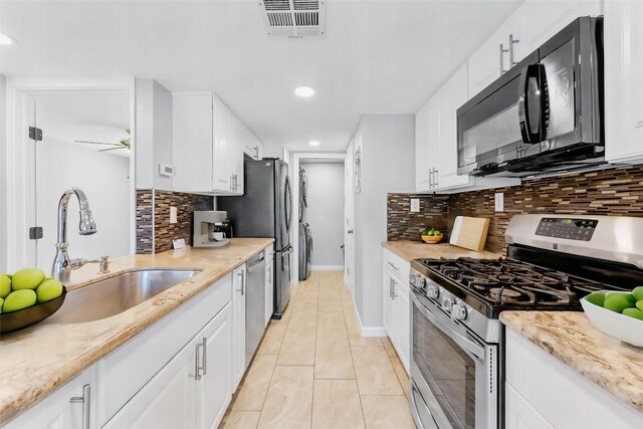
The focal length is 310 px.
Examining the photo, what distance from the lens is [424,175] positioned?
267 cm

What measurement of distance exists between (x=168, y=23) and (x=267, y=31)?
1.65 ft

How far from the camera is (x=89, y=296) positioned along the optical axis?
4.66 ft

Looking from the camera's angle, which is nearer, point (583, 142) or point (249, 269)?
point (583, 142)

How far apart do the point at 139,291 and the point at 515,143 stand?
201 centimetres

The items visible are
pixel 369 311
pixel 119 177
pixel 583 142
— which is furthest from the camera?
pixel 119 177

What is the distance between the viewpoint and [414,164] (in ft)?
9.84

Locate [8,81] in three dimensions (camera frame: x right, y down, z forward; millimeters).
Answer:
(-2216, -939, 2191)

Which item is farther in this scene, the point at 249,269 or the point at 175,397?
the point at 249,269

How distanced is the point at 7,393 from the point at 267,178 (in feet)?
9.51

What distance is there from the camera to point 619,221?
117 centimetres

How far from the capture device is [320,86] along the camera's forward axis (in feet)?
7.75

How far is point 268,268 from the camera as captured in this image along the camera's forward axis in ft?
10.0

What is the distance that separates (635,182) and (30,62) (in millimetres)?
3278

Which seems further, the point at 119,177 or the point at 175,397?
the point at 119,177

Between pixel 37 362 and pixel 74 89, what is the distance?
2.31 m

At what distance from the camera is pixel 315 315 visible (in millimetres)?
3498

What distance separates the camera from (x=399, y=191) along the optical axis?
299 centimetres

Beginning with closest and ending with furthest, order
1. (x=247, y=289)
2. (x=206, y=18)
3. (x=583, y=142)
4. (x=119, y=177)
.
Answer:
(x=583, y=142) < (x=206, y=18) < (x=247, y=289) < (x=119, y=177)

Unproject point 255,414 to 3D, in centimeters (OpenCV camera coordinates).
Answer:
(-39, 119, 184)

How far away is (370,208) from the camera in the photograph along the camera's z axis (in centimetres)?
299

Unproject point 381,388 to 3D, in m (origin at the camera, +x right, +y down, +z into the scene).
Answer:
(0.41, 1.18, 2.10)

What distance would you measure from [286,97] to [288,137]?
144 centimetres
